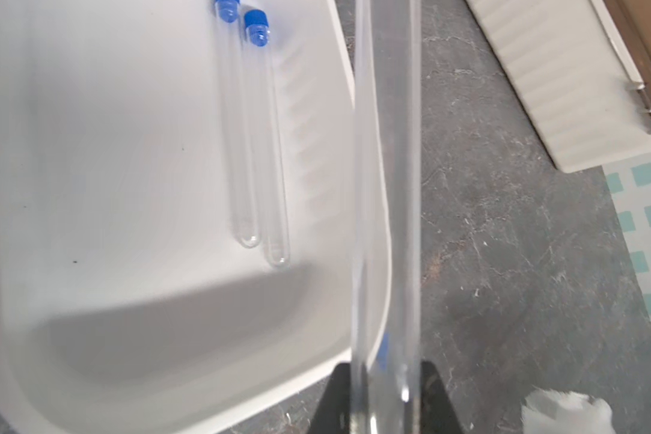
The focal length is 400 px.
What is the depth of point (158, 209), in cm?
21.1
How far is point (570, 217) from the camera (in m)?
0.514
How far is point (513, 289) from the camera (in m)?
0.390
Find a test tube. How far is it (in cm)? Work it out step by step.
Pixel: (256, 28)
Opposite edges: (256, 9), (273, 265)
Apparent size = √((273 - 256)² + (265 - 9)²) = 257 px
Physical size ≈ 16.0 cm
Distance = focal length × physical size / apparent size = 400 × 16.0 / 257 = 24.9 cm
